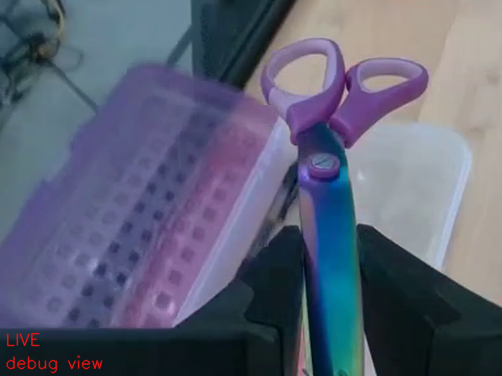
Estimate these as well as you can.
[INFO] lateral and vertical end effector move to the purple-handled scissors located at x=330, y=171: right by 0.1 cm, up by 1.6 cm
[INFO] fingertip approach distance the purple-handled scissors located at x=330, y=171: 1.4 cm
